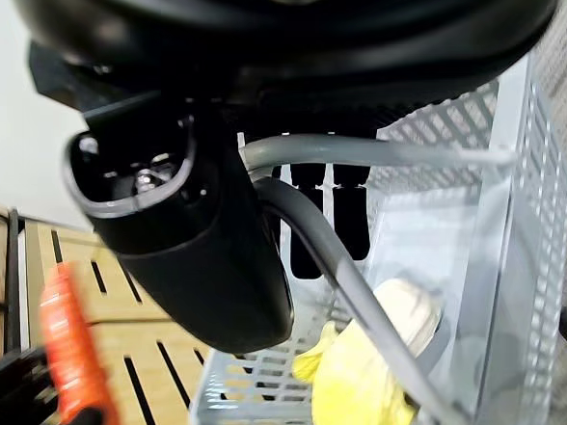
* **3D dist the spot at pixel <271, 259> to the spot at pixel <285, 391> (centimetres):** 30.1
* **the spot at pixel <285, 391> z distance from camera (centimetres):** 31.0
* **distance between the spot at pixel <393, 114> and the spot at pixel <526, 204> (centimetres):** 19.0
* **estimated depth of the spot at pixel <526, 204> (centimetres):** 20.0
